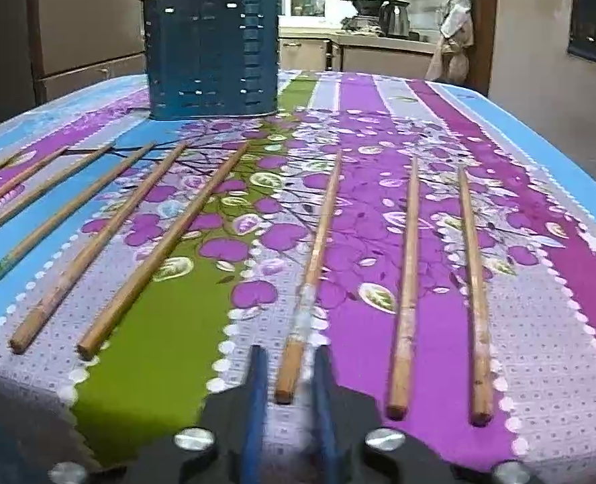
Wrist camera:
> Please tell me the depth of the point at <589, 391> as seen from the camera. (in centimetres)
11.8
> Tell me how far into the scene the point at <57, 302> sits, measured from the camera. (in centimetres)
15.6
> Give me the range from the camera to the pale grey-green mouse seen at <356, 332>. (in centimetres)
Not found
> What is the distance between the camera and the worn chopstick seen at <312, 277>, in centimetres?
17.6
